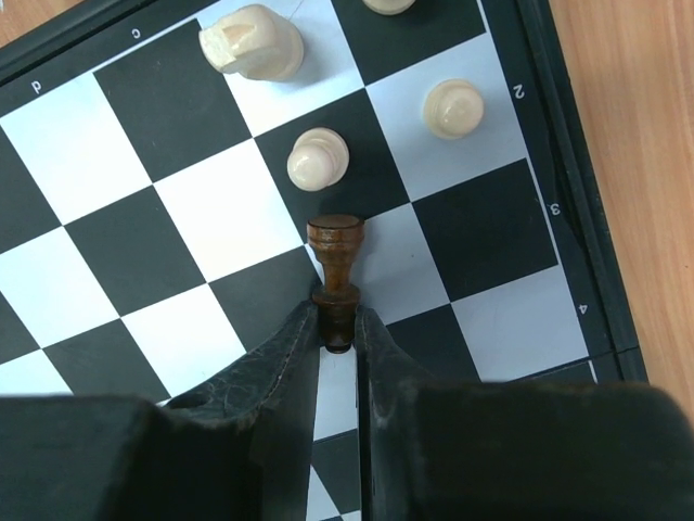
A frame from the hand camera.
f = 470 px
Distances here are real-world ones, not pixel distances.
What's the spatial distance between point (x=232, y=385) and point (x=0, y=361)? Around 5.6 inches, point to point.
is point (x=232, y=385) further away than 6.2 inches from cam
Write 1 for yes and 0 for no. 0
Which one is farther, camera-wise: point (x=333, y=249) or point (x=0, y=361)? That's point (x=0, y=361).
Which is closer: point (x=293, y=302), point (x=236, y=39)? That's point (x=236, y=39).
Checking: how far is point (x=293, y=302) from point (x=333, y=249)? About 1.3 inches apart.
